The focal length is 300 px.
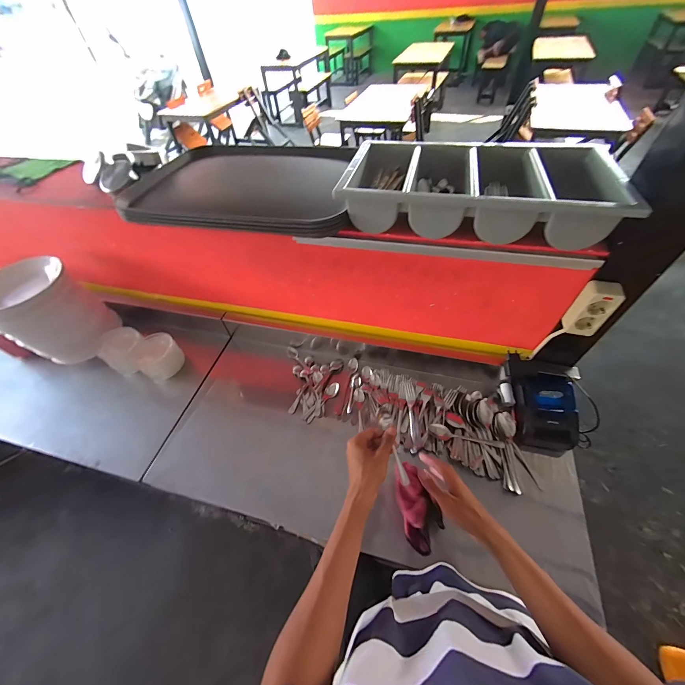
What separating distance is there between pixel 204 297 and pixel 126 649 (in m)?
1.568

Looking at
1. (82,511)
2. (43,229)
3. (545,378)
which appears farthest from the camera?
(82,511)

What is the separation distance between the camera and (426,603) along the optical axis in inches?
16.32

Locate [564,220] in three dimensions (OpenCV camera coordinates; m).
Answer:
(0.374, -0.205, 0.501)

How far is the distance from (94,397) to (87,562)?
1.105 m

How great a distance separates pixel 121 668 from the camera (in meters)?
1.250

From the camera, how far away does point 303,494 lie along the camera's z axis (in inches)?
29.07

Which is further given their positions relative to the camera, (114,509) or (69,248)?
(114,509)

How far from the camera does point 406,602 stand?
0.414m

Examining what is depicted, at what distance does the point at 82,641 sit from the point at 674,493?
2796 mm

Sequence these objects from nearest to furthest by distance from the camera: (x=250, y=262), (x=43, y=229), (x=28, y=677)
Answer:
(x=250, y=262) < (x=43, y=229) < (x=28, y=677)

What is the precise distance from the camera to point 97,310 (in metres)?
1.041

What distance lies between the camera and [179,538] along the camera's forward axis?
1462mm

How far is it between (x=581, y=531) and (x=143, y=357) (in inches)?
46.63

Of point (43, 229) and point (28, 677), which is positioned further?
point (28, 677)

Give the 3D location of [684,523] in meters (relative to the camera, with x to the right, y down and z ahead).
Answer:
(1.558, 0.822, 1.356)

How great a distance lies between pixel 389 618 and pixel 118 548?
5.867ft

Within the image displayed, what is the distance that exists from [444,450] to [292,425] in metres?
0.398

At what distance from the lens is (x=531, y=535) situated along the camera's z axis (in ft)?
2.055

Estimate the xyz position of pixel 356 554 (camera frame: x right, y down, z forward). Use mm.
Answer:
(20, 289, 406)

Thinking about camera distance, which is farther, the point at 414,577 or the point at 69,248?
the point at 69,248

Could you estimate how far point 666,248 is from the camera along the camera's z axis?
20.69 inches

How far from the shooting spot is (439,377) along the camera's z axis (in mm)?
882
